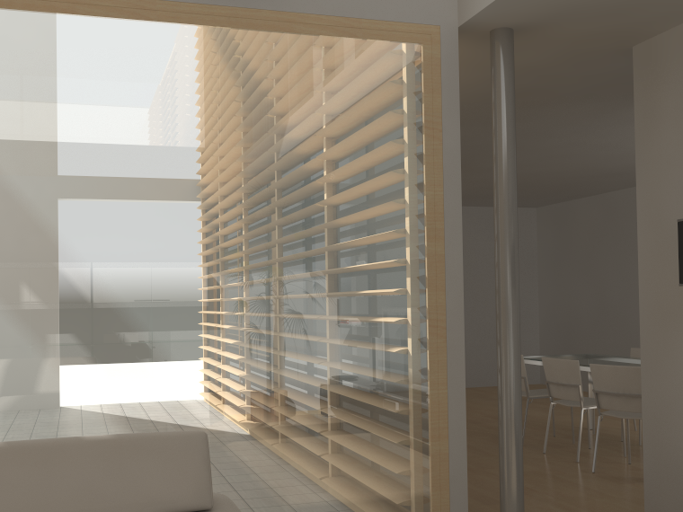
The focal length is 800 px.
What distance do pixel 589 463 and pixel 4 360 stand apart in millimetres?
4623

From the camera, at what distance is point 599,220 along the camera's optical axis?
35.8ft

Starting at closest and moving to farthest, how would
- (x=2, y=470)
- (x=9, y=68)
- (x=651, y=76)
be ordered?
(x=2, y=470), (x=9, y=68), (x=651, y=76)

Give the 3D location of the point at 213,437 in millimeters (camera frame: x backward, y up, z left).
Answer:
(-3626, -838, 590)

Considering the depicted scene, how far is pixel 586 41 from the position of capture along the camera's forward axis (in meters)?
4.44

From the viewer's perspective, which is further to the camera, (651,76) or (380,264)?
(651,76)

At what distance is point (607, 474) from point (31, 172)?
4.55m

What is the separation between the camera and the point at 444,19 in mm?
4128

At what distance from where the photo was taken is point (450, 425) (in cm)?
401

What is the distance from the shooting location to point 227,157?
12.2ft

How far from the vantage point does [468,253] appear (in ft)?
39.3

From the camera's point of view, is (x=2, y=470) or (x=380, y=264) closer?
(x=2, y=470)

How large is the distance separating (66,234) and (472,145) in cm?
462

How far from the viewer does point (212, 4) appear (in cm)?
375

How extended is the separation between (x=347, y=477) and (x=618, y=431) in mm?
4813

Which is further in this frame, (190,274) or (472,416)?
(472,416)

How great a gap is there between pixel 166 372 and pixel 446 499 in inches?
60.7

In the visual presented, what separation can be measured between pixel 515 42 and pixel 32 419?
10.3 feet

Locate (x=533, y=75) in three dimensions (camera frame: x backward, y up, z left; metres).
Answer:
(-5.06, 1.13, -1.20)

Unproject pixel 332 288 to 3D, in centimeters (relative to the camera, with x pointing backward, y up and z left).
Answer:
(-385, -16, 5)

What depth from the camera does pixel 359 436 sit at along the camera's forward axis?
152 inches

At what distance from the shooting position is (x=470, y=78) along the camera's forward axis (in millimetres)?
5109

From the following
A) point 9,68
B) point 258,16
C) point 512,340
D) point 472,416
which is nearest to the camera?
point 9,68
